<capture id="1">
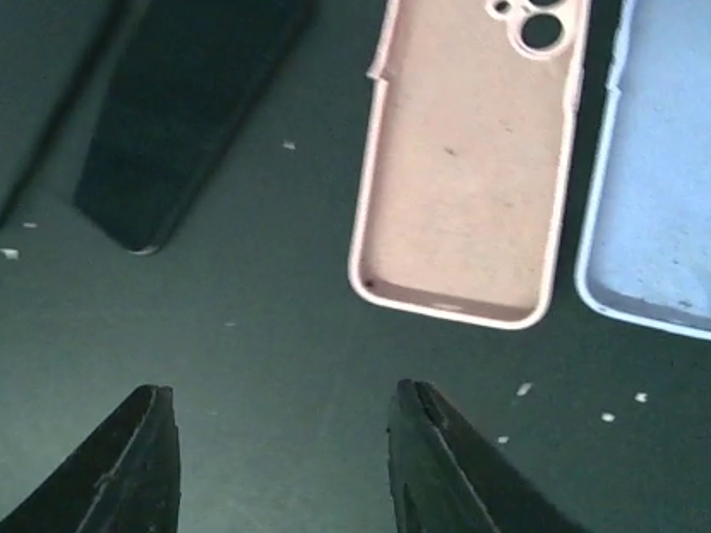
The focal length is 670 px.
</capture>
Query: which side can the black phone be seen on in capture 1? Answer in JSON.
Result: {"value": "left"}
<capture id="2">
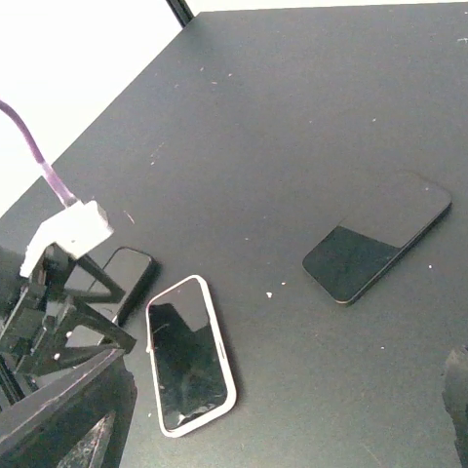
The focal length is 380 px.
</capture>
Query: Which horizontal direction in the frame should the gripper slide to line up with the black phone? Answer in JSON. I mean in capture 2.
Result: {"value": "right"}
